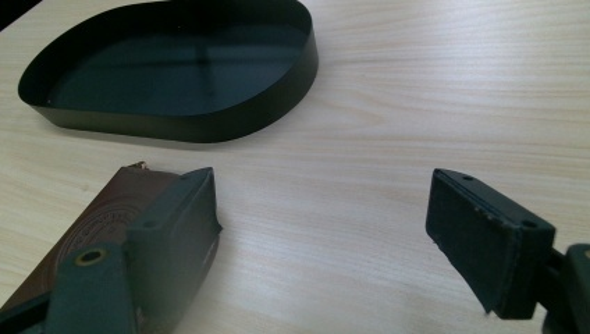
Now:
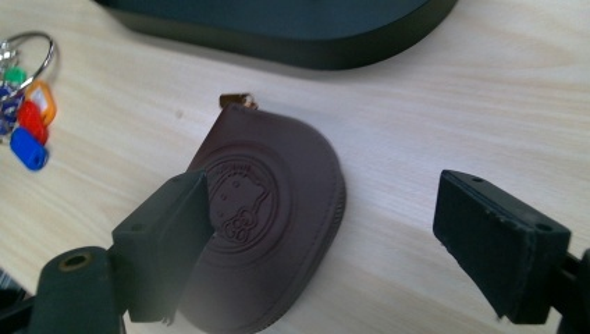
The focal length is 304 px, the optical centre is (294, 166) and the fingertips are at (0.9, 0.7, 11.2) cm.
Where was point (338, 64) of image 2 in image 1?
[221, 136]
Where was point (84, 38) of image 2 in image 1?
[13, 135]
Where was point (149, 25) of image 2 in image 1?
[75, 120]
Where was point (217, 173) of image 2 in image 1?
[97, 222]
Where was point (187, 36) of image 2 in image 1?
[103, 125]
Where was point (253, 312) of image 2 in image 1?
out of view
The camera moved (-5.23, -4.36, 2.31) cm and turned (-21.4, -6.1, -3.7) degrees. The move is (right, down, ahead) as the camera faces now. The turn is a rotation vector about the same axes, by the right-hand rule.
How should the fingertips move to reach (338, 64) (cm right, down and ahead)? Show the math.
Match in image 1: (221, 136)
Lens distortion: small
With the camera's turn undone = (221, 136) rotated by (21.4, 6.1, 3.7) degrees = (255, 9)
Parallax in x = 255 - 338 = -83 px
Pixels from centre = 255 - 294 = -39 px
Depth = (focal length * move right - pixels from centre * move ahead) / parallax = (304 * (-5.23) - (-39) * 2.31) / (-83) = (-1589.92 - (-90.09)) / (-83) = -1499.83 / (-83) = 18.1 cm
Right of the camera = (x - centre x) * depth / focal length = (338 - 294) * 18.1 / 304 = 2.6 cm
Down from the camera = (y - centre y) * depth / focal length = (64 - 166) * 18.1 / 304 = -6.1 cm
From the fingertips = (right, down, depth) - fingertips = (2.6, -6.1, 18.1) - (0.9, 0.7, 11.2) = (1.7, -6.8, 6.9) cm
Would closing now pinch that exact spot? no
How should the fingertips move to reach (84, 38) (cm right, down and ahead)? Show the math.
Match in image 1: (13, 135)
Lens distortion: small
With the camera's turn undone = (13, 135) rotated by (21.4, 6.1, 3.7) degrees = (45, 0)
Parallax in x = 45 - 84 = -39 px
Pixels from centre = 45 - 294 = -249 px
Depth = (focal length * move right - pixels from centre * move ahead) / parallax = (304 * (-5.23) - (-249) * 2.31) / (-39) = (-1589.92 - (-575.19)) / (-39) = -1014.73 / (-39) = 26.0 cm
Right of the camera ≈ -18.3 cm
Down from the camera ≈ -11.1 cm
From the fingertips = (right, down, depth) - fingertips = (-18.3, -11.1, 26.0) - (0.9, 0.7, 11.2) = (-19.2, -11.8, 14.8) cm
Would closing now pinch that exact spot? no
